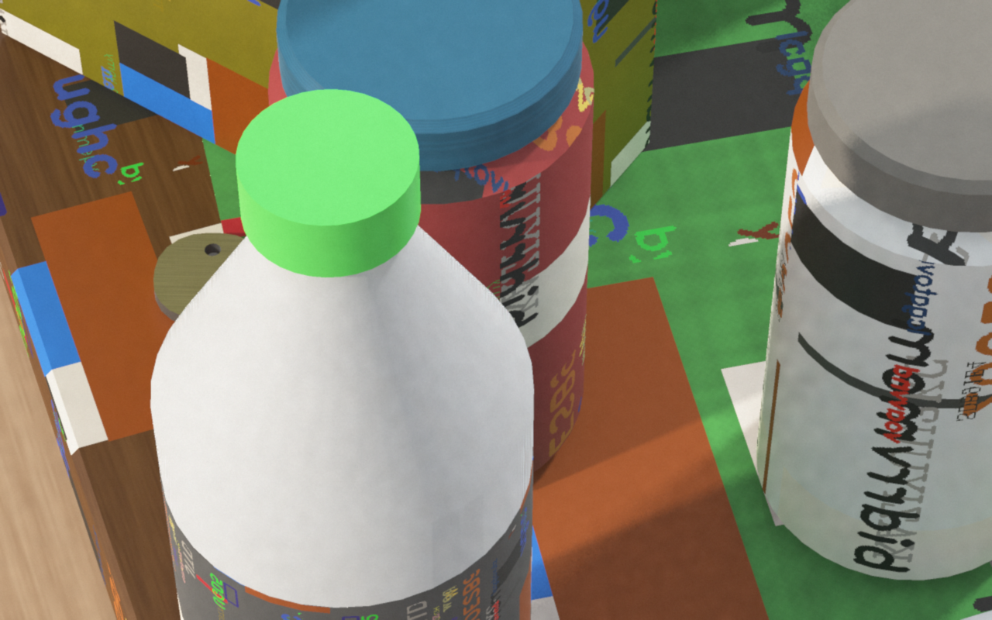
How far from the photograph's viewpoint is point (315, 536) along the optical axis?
52.5cm

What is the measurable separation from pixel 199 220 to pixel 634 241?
4.24 inches

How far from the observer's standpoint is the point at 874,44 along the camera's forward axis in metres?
0.61

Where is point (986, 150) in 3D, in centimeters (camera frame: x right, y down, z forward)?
(9.5, -3.1, 59.0)

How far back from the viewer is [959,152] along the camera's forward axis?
0.59 meters

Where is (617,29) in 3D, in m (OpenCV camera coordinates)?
(0.029, -0.066, 0.720)

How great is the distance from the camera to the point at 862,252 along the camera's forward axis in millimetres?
605

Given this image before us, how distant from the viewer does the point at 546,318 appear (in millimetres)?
661

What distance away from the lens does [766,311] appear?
73.9cm

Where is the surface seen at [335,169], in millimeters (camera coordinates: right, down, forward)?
(-26, -23, 498)

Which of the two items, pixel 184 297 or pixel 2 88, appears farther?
pixel 2 88

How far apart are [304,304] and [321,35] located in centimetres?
12.2

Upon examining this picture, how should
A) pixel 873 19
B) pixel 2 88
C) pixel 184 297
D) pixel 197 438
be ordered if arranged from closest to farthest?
pixel 197 438, pixel 873 19, pixel 184 297, pixel 2 88

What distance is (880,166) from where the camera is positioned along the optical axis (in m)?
0.59

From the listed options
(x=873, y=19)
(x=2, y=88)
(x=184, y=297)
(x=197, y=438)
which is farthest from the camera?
(x=2, y=88)

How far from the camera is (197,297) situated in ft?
1.78

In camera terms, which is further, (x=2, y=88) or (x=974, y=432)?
(x=2, y=88)

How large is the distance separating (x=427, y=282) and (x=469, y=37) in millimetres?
111

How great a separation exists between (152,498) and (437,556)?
18.1 cm

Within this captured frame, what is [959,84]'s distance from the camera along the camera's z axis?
60.1 centimetres

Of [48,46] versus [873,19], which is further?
[48,46]

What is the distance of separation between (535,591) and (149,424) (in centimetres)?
10.2

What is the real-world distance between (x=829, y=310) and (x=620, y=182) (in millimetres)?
148
